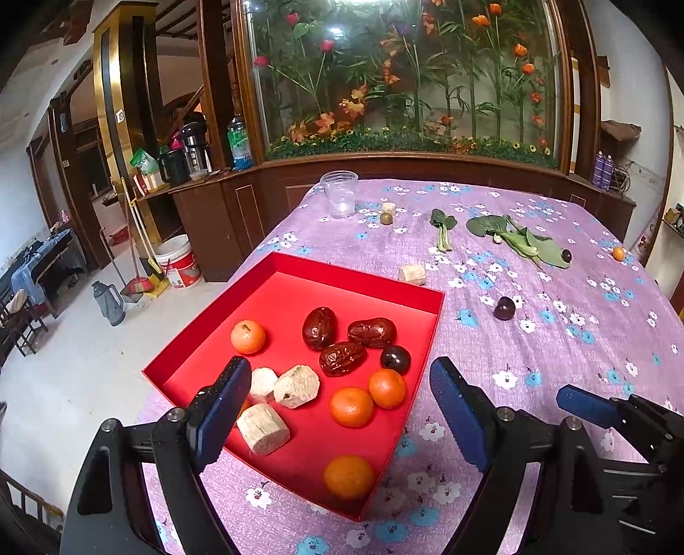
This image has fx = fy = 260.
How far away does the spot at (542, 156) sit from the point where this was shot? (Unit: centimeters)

~102.1 centimeters

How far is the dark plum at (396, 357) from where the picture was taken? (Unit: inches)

~8.8 inches

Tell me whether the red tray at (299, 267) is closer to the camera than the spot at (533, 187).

yep

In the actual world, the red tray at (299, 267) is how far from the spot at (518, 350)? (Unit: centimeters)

~28.7 centimeters

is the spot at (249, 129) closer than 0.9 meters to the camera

nope

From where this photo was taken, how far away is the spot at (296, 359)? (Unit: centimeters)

~25.1 centimeters

